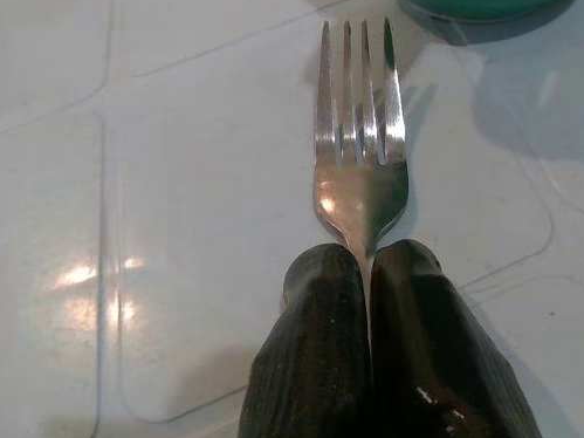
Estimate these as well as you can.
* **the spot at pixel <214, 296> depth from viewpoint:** 108 mm
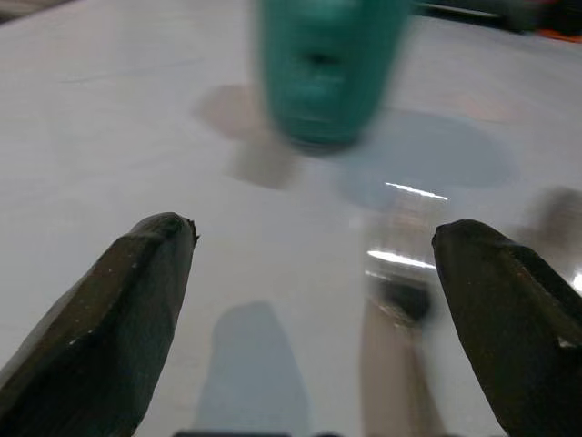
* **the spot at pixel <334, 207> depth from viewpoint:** 166 mm
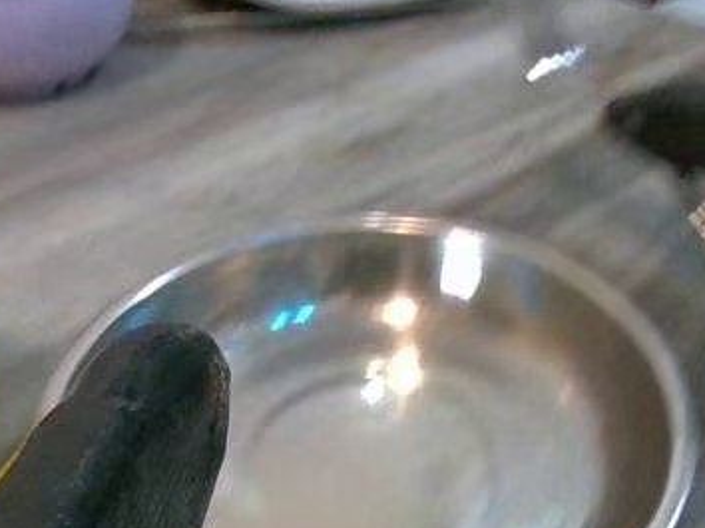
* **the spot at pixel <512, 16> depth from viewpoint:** 545 mm
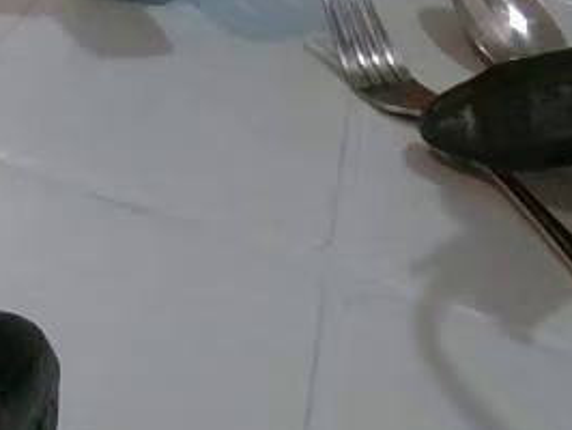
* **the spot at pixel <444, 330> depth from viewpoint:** 201 mm
